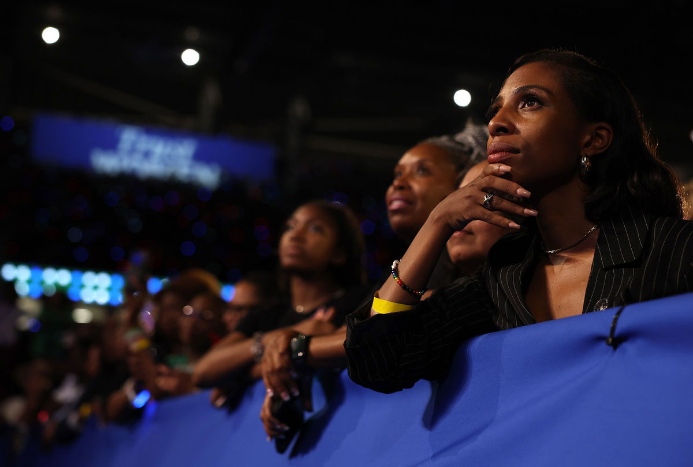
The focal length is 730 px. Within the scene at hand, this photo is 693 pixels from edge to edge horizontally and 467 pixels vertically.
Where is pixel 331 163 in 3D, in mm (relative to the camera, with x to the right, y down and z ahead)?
(-213, -971, 10156)

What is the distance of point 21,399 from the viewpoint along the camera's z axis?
21.3ft

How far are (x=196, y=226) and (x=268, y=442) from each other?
780 centimetres

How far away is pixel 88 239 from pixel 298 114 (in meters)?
3.31

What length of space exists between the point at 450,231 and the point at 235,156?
24.2 feet

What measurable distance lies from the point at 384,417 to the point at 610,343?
64 cm

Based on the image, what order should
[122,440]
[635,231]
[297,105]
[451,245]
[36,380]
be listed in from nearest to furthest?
[635,231], [451,245], [122,440], [36,380], [297,105]

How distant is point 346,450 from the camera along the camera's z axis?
1.60 meters

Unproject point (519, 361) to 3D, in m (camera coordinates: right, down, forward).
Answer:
(0.27, 0.20, 1.14)

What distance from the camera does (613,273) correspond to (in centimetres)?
120

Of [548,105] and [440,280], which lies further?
[440,280]

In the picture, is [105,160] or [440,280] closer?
[440,280]

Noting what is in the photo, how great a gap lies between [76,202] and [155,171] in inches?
56.2

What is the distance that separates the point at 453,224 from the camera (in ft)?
4.32

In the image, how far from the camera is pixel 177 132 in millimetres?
8383

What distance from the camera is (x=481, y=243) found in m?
1.82

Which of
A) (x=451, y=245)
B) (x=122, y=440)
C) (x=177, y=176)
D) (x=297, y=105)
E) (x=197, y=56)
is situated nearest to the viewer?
(x=451, y=245)

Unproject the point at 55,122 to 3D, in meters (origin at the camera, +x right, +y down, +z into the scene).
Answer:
(-3.23, -1.24, 8.13)

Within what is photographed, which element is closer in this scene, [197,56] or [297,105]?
[197,56]

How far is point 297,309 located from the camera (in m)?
2.56

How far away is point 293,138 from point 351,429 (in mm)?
8575

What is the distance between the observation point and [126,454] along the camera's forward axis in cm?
344

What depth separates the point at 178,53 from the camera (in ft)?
29.7
